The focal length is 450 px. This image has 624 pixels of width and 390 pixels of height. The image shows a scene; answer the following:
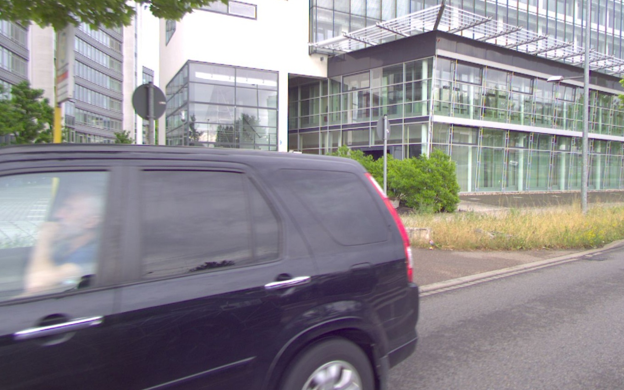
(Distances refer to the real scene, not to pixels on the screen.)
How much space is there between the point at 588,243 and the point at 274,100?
75.7 feet

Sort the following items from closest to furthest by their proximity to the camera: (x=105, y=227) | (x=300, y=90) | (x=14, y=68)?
(x=105, y=227), (x=300, y=90), (x=14, y=68)

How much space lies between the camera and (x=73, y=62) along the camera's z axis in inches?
255

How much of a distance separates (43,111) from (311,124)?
31.5 m

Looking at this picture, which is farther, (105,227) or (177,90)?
(177,90)

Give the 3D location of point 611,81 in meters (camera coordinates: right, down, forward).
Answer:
(23.33, -8.49, 33.87)

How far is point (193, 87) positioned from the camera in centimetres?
2970

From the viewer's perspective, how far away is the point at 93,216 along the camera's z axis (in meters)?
1.89

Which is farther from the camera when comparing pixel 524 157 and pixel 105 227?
pixel 524 157

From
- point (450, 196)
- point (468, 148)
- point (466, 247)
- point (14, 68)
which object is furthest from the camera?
point (14, 68)

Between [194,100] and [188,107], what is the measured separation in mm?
572

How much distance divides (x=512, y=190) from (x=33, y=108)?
4047 cm

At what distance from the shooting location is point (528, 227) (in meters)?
11.0

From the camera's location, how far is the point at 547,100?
103 feet

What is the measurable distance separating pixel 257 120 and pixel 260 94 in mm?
1763

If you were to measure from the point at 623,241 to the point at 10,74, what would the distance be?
59357 mm

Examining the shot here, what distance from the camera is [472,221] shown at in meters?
12.3

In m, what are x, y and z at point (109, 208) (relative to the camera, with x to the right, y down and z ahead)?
(-0.94, 0.06, 2.18)

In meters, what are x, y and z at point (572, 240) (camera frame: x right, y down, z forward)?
(6.33, 1.07, 10.73)

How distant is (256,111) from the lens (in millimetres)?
32443

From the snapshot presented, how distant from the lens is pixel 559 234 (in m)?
10.9

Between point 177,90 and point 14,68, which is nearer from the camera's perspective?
point 177,90

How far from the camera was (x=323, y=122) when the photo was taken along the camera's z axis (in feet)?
118
